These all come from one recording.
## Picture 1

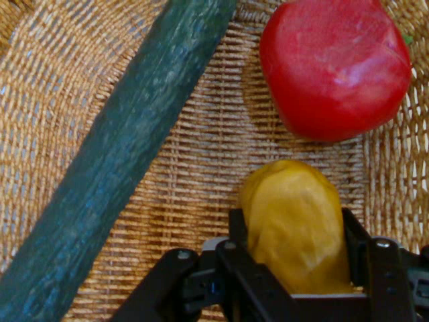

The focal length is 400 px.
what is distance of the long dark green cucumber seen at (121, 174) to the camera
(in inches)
8.3
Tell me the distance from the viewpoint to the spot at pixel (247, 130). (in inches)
9.8
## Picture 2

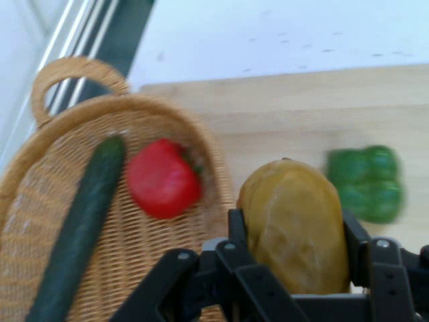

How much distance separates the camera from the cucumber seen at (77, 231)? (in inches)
15.8
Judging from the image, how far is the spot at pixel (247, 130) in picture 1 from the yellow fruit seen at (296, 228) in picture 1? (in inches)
3.9
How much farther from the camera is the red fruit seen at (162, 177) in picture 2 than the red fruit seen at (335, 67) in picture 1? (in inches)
7.2
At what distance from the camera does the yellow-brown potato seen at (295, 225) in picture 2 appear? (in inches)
6.2
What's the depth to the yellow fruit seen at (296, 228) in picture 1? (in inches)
6.4
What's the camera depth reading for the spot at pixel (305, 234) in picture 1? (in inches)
6.4
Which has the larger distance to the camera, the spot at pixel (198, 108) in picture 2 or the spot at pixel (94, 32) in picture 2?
spot at pixel (94, 32) in picture 2
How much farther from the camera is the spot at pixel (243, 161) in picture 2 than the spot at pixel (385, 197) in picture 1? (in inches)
8.5
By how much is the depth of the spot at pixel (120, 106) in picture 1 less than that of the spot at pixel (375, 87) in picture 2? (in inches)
8.2
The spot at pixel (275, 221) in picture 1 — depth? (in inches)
6.5
